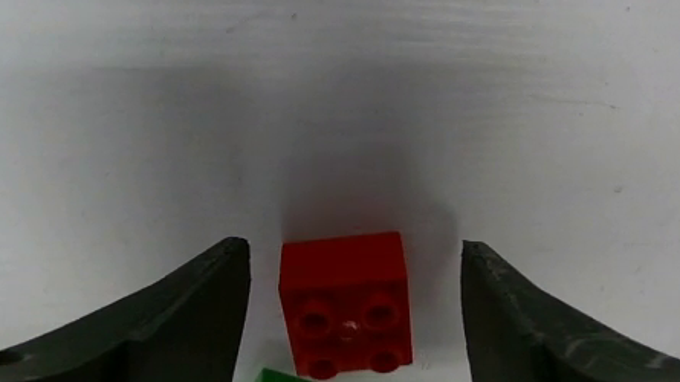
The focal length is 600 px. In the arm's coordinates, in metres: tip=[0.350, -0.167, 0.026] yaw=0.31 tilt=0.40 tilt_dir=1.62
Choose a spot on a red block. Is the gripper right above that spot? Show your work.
Red block: at (343, 286)
Spot straight below the gripper: (352, 253)
Offset right in the picture ≈ -0.002 m
Offset up in the picture ≈ -0.004 m
Picture right, in the arm's axes = (cos(yaw), sin(yaw)) = (cos(0.31), sin(0.31)) = (0.952, 0.305)
Picture up, in the arm's axes = (-sin(yaw), cos(yaw)) = (-0.305, 0.952)
Move = offset right * picture right + offset up * picture up = -0.002 * (0.952, 0.305) + (-0.004) * (-0.305, 0.952) = (-0.001, -0.004) m
New position = tip + move = (0.350, -0.167) + (-0.001, -0.004) = (0.349, -0.171) m
Distance to move = sqrt((-0.001)^2 + (-0.004)^2) = 0.004 m
Lined up (within 0.02 m)? 0.004 < 0.02, so yes
